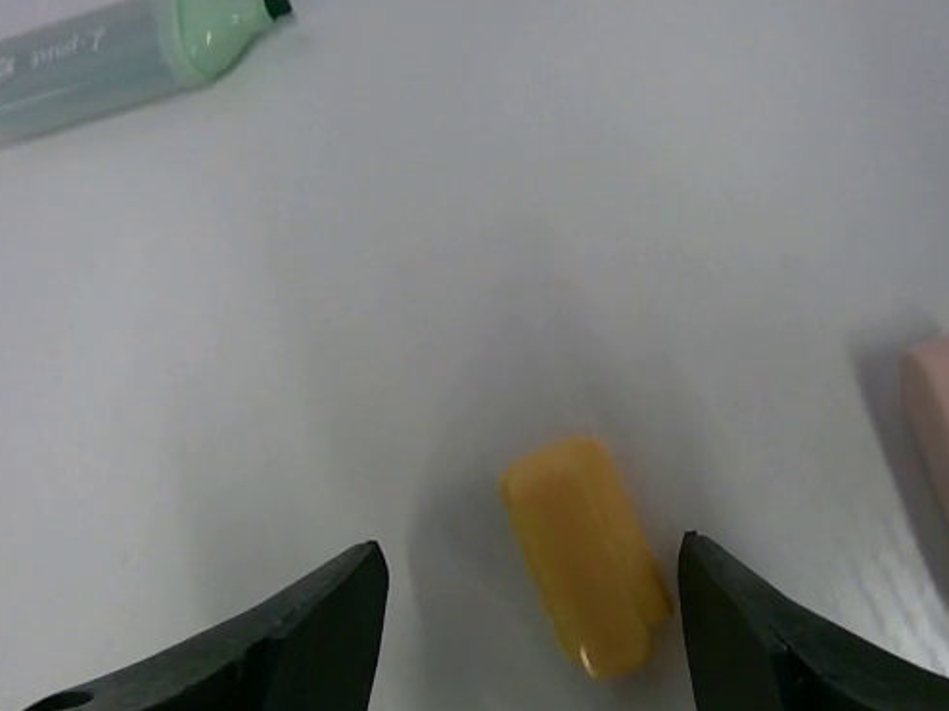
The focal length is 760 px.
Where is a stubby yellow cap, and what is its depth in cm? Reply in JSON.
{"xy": [583, 577], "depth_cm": 14.1}
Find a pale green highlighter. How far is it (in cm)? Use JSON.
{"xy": [104, 69], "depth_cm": 18.2}
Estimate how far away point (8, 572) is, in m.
0.182
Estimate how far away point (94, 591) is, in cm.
17.7
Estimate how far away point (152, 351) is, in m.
0.181
